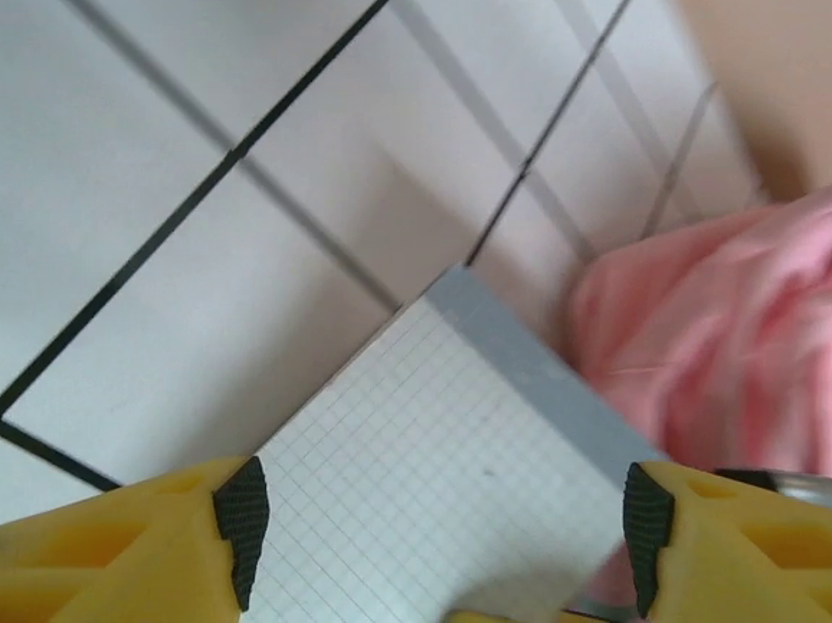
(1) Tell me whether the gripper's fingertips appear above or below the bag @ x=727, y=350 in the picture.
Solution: below
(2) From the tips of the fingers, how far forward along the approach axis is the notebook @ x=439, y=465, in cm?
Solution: 5.8 cm
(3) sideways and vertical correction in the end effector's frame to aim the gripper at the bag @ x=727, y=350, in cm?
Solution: 11.8 cm to the right / 5.7 cm down
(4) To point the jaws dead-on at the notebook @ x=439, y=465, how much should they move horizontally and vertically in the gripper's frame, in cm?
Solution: 0.1 cm to the left / 5.2 cm down
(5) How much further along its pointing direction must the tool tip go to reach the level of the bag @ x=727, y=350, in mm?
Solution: 129 mm
